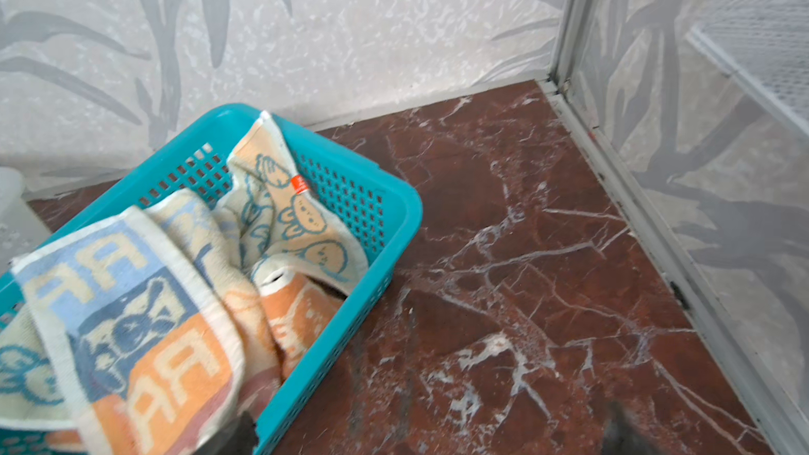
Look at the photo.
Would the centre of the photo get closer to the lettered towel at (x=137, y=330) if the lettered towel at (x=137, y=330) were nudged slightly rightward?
Yes.
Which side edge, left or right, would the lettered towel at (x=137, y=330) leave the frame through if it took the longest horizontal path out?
Right.
